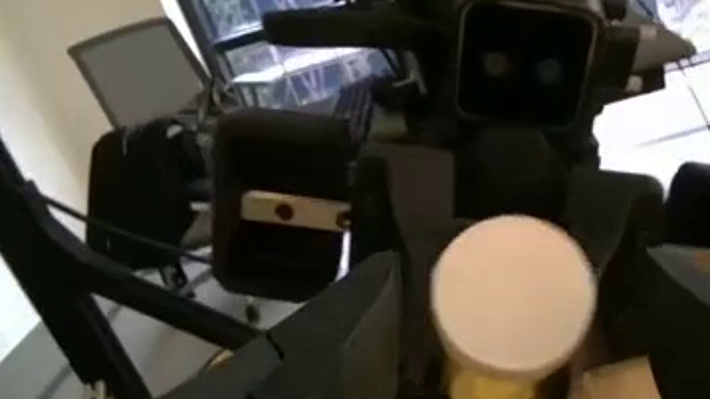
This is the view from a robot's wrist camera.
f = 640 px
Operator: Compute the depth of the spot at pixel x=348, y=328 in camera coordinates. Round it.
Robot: 3 inches
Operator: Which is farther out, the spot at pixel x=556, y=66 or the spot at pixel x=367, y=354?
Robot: the spot at pixel x=556, y=66
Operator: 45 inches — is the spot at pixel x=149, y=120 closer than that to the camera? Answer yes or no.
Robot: no
